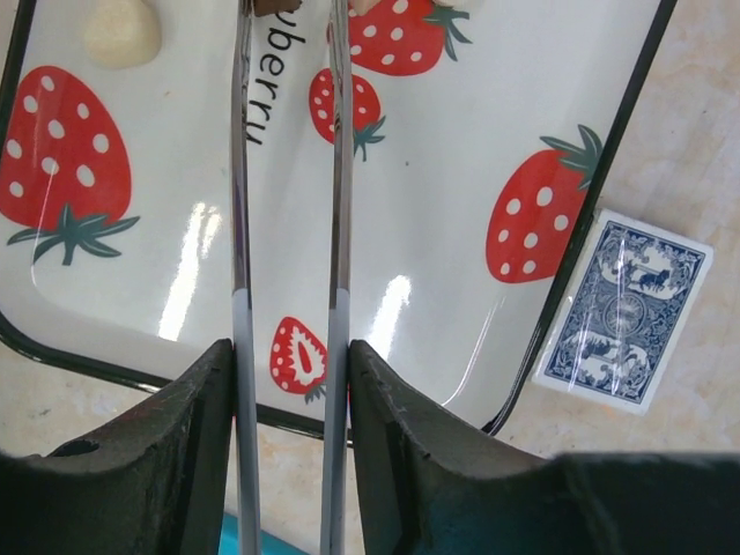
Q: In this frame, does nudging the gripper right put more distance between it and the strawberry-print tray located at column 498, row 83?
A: no
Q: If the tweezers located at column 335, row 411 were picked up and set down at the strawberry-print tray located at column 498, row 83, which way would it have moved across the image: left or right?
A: right
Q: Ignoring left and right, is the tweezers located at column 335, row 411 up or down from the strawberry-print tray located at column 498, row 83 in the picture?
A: down
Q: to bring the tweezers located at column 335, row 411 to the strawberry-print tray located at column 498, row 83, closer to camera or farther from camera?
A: farther
